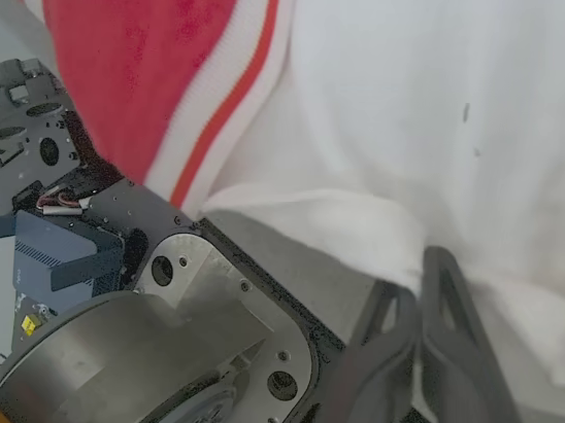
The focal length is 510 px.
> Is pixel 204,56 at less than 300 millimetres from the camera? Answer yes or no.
yes
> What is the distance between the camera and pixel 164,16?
139 millimetres
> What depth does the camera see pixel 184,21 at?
136 millimetres
